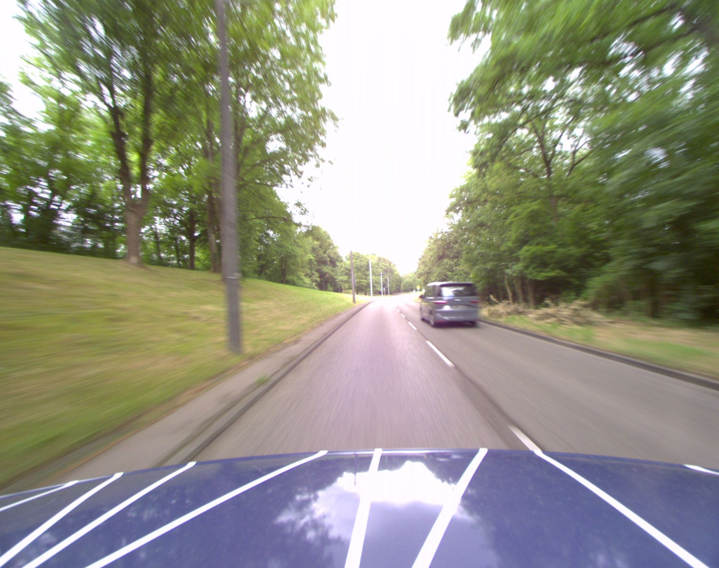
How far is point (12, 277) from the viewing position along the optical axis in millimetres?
8362

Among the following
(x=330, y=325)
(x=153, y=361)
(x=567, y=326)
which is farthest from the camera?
(x=330, y=325)

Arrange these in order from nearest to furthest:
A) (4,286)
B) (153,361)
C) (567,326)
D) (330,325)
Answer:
(153,361) < (4,286) < (567,326) < (330,325)

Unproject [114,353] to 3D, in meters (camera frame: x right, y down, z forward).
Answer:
(-4.72, 1.35, 6.33)

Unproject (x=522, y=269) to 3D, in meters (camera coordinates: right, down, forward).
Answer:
(8.59, -0.73, 15.75)

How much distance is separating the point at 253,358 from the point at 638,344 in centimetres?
953

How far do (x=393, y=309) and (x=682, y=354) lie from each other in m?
22.9

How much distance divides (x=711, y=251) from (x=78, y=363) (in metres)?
14.3

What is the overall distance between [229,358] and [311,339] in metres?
4.13

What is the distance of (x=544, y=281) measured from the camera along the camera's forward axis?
14.1 metres

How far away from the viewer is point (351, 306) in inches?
1235

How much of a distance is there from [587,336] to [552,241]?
949 cm

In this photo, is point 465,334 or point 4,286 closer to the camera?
point 4,286

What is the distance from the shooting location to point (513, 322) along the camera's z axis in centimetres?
1239

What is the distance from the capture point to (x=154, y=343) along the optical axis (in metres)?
7.31

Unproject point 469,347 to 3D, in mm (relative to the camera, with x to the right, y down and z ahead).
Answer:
(3187, 1828, 8681)

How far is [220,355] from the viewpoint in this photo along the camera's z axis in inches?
293

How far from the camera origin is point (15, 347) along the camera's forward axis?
5.42m

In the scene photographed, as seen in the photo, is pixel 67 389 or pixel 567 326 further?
pixel 567 326

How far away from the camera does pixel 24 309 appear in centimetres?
692

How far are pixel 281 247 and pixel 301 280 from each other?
15.3 m

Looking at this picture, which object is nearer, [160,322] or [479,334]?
[160,322]

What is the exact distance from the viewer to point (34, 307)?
23.6 feet
